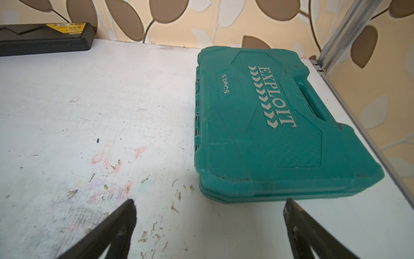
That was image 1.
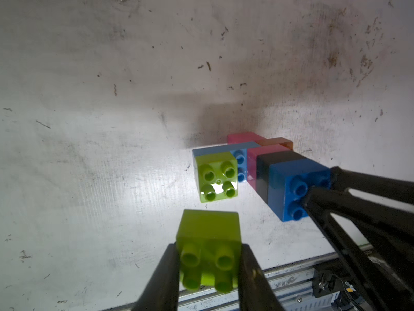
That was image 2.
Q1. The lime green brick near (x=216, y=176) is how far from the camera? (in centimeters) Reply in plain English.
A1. In this image, the depth of the lime green brick near (x=216, y=176) is roughly 13.9cm.

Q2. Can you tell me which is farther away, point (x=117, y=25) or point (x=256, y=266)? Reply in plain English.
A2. Of point (x=117, y=25) and point (x=256, y=266), the camera is farther from point (x=117, y=25).

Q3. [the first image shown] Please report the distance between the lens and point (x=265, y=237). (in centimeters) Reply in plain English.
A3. Measured from the camera, point (x=265, y=237) is 15.2cm away.

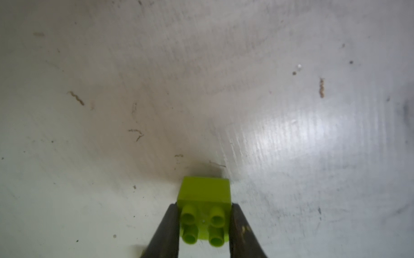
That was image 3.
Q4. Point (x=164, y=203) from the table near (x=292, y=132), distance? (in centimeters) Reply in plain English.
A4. From point (x=164, y=203) to the table near (x=292, y=132) it is 10.7cm.

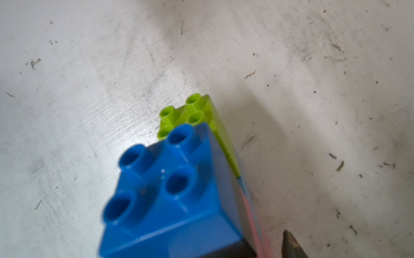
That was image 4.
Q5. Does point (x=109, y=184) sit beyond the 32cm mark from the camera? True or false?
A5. False.

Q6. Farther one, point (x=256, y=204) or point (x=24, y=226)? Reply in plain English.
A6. Of the pair point (x=256, y=204) and point (x=24, y=226), the one farther out is point (x=24, y=226).

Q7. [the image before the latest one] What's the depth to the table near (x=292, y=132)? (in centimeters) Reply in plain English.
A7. The range from the camera to the table near (x=292, y=132) is 9.5cm.

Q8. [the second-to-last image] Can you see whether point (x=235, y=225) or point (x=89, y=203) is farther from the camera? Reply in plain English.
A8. Measured from the camera, the farther of point (x=235, y=225) and point (x=89, y=203) is point (x=89, y=203).

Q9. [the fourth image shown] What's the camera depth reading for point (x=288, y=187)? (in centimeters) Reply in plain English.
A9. Point (x=288, y=187) sits 13.6cm from the camera.

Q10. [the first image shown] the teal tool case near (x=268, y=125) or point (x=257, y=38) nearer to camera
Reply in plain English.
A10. Of point (x=257, y=38) and the teal tool case near (x=268, y=125), the one nearer the lens is the teal tool case near (x=268, y=125).

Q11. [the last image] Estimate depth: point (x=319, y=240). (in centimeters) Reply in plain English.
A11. Measured from the camera, point (x=319, y=240) is 12.5cm away.

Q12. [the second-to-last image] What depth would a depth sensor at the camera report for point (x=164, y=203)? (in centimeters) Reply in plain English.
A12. Point (x=164, y=203) has a depth from the camera of 12.2cm.

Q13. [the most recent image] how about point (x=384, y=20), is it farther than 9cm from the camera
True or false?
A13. True.

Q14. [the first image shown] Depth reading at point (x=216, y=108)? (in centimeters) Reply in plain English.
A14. Looking through the camera, point (x=216, y=108) is about 18.2cm away.

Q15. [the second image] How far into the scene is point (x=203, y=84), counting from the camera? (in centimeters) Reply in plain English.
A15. The z-distance from the camera to point (x=203, y=84) is 18.6cm.

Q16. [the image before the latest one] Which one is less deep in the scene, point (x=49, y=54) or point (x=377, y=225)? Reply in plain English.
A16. From the camera's viewpoint, the closer of point (x=49, y=54) and point (x=377, y=225) is point (x=49, y=54).

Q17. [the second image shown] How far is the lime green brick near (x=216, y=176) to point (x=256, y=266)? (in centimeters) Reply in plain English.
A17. Between the lime green brick near (x=216, y=176) and point (x=256, y=266), the distance is 7.1cm.

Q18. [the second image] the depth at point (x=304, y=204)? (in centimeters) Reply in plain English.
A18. Seen from the camera, point (x=304, y=204) lies at a depth of 10.8cm.

